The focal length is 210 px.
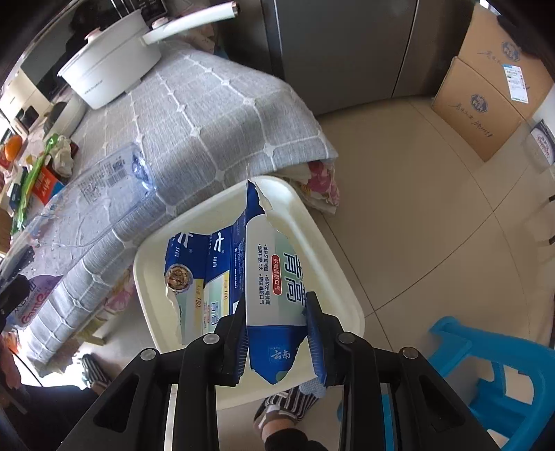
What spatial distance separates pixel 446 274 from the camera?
1.403 ft

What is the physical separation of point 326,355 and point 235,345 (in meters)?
0.04

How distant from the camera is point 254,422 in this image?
1.214 feet

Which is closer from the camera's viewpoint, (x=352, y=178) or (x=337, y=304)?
(x=337, y=304)

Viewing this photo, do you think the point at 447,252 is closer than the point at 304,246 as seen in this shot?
No

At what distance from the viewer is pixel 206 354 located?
0.229 ft

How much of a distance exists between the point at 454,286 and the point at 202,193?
61.1cm

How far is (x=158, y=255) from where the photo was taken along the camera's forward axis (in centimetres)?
25.2

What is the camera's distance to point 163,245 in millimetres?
248

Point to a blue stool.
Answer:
(491, 345)

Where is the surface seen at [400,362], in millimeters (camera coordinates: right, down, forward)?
(47, 45, 63)

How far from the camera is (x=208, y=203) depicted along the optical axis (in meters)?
0.24

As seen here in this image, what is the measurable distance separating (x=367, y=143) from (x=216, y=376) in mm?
651

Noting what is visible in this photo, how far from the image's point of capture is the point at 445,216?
465 millimetres

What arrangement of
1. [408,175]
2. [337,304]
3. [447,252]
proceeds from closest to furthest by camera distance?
[337,304], [447,252], [408,175]

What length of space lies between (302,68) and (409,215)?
44.5cm

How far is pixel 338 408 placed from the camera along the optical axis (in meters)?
0.38

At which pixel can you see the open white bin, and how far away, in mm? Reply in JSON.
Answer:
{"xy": [326, 257], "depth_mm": 209}

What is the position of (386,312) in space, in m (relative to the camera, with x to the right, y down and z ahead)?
(0.246, 0.157, 0.427)
